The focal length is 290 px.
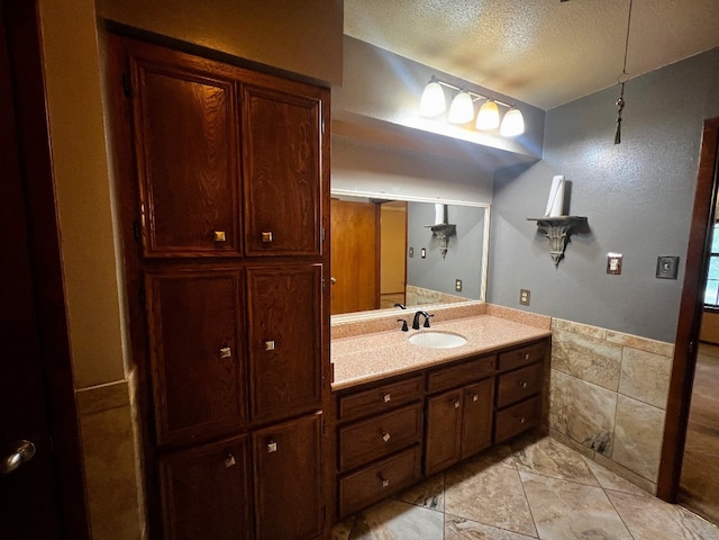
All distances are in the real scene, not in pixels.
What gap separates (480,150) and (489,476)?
2.10 m

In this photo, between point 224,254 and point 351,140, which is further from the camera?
point 351,140

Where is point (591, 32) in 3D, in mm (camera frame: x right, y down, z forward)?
(1057, -1082, 1323)

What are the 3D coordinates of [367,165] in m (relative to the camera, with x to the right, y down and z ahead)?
(0.05, -0.66, 1.85)

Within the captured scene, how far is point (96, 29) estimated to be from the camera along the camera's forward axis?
739 millimetres

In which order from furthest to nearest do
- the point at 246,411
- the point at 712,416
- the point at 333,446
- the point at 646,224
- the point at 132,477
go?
the point at 712,416, the point at 646,224, the point at 333,446, the point at 246,411, the point at 132,477

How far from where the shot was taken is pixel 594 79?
1708 mm

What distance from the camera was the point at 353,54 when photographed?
1375 mm

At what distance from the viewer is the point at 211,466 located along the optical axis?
1.07 metres

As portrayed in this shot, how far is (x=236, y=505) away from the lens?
3.68 ft

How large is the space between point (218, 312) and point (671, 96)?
2.47 m

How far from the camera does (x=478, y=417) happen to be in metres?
1.84

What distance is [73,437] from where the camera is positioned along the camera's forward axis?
780mm

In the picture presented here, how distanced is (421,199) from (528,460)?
1924mm

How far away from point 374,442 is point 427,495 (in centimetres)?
56

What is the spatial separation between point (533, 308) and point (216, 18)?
2466 millimetres

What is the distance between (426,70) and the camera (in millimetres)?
1600

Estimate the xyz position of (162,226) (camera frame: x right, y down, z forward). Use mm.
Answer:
(-622, -137, 917)

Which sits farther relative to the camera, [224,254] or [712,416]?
[712,416]

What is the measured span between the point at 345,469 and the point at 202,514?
0.62 m

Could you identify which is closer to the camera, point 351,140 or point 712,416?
point 351,140

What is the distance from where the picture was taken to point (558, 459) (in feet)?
6.43

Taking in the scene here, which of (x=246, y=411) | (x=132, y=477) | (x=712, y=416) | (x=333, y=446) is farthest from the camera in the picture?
(x=712, y=416)
